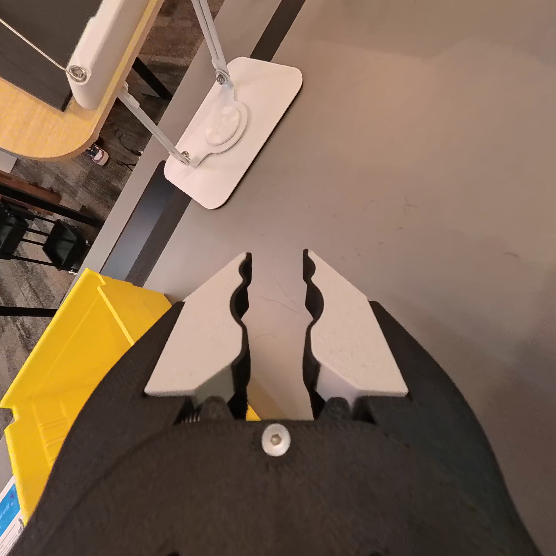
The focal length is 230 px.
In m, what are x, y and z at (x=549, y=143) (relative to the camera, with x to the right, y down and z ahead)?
(0.228, -0.113, 0.196)

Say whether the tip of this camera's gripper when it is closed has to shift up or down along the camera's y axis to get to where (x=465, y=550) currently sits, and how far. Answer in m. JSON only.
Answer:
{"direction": "down", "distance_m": 0.058}

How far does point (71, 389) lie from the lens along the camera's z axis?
1.095ft

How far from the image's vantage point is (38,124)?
192 mm

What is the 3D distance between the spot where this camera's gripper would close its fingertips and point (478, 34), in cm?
31.7

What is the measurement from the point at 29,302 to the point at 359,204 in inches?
107.94

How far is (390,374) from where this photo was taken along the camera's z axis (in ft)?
0.217

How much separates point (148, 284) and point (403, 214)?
1.187 ft

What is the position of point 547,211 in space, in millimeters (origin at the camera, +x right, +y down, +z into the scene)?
(218, -54, 188)

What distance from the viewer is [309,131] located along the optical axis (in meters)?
0.297

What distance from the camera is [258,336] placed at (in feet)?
0.897

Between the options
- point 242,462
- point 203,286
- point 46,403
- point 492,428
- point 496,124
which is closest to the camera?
point 242,462

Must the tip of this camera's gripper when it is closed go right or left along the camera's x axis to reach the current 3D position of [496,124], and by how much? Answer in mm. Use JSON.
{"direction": "right", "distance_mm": 200}

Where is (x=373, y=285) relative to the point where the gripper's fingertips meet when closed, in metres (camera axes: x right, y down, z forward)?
(0.095, 0.023, 0.080)

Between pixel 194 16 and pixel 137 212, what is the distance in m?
2.280

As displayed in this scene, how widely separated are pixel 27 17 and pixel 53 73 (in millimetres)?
39

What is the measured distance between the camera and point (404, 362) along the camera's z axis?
69 millimetres

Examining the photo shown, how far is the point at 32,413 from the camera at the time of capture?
29.2cm

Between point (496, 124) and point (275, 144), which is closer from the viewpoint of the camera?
point (496, 124)

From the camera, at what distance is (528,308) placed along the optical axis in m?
0.182

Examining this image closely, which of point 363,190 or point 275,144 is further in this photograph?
point 275,144

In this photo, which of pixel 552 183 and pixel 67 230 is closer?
pixel 552 183

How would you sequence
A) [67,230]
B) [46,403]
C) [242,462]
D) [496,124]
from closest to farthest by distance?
[242,462] < [496,124] < [46,403] < [67,230]

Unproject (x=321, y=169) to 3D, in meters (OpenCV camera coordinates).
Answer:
(0.053, -0.130, 0.280)

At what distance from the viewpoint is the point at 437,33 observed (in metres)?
0.252

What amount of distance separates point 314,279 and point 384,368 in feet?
0.158

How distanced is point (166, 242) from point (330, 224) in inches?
10.11
